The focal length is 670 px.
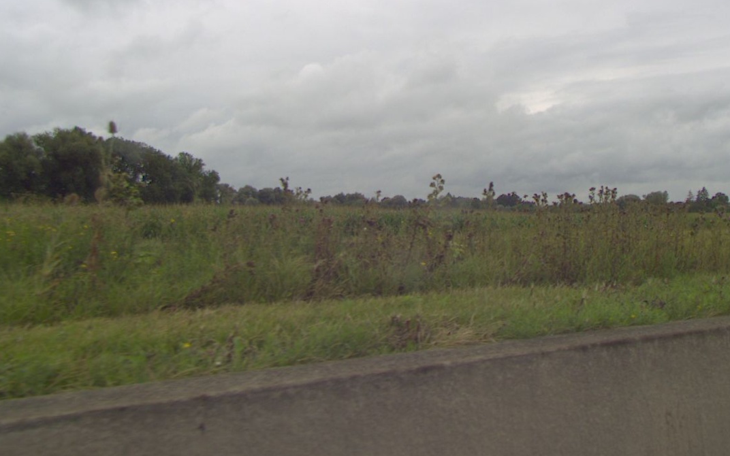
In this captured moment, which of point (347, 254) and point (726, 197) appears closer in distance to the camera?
point (347, 254)

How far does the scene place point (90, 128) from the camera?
3675 mm

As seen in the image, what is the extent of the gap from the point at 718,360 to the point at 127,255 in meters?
3.16

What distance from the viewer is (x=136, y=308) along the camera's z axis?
11.3 feet

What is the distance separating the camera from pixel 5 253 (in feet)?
12.7

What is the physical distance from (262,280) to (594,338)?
190 cm

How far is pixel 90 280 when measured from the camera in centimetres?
368

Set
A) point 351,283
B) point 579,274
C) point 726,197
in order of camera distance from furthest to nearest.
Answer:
point 726,197
point 579,274
point 351,283

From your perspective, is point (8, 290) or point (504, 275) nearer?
point (8, 290)

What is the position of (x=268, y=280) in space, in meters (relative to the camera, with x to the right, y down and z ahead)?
(-0.56, 0.29, 3.91)

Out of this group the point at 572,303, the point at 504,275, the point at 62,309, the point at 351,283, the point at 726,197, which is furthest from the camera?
the point at 726,197

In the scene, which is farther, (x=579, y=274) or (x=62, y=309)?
(x=579, y=274)

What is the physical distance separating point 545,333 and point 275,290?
157cm

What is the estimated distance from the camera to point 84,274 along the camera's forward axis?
368 centimetres

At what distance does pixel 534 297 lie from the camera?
381cm

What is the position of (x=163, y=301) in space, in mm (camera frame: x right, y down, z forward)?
(-1042, 367, 3521)

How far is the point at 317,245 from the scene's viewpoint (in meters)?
4.25

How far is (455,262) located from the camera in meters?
4.66

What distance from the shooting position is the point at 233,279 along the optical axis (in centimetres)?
387

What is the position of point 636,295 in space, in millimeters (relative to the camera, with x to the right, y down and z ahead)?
(1626, 389, 4003)

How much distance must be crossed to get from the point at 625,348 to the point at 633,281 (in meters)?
2.07

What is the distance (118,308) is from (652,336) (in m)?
2.56

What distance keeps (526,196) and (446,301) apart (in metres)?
2.46
